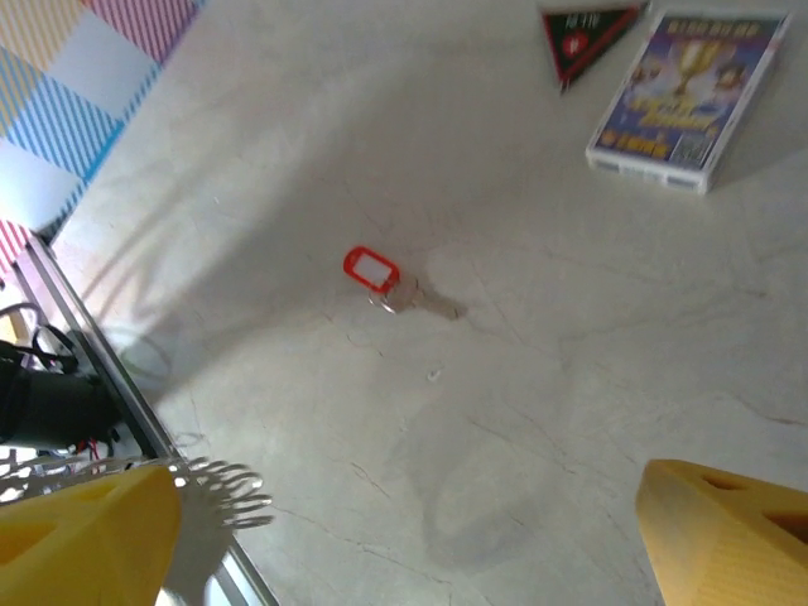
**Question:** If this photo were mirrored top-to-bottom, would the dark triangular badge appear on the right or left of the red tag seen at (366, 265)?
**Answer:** right

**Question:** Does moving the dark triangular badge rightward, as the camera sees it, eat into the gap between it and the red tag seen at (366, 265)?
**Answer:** no

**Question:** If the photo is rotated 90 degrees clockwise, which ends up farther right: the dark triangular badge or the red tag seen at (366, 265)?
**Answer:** the dark triangular badge

